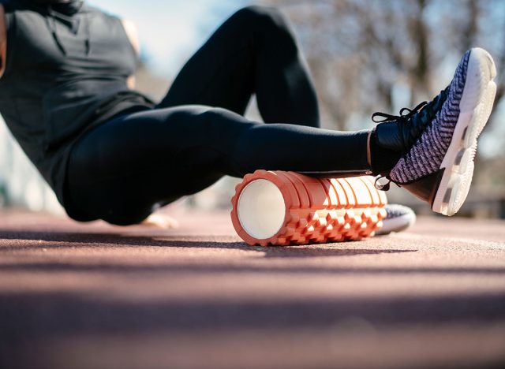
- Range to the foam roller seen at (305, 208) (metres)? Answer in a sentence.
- Relative to the camera, the foam roller seen at (305, 208) sits at a depth of 1.523 metres.
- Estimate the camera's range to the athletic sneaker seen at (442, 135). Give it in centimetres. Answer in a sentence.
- The distance from the camera to the athletic sneaker seen at (442, 135) is 138.8 centimetres.
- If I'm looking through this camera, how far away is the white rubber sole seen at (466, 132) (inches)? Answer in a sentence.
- Relative to the camera, the white rubber sole seen at (466, 132) sits at a depth of 54.4 inches.
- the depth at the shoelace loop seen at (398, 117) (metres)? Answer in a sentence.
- From the viewpoint of this photo, the shoelace loop seen at (398, 117) is 1.460 metres away.
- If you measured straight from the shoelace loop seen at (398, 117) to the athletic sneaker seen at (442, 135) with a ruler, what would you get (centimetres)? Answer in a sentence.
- The distance from the shoelace loop seen at (398, 117) to the athletic sneaker seen at (442, 135) is 10.0 centimetres.
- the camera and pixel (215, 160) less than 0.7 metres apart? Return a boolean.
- False
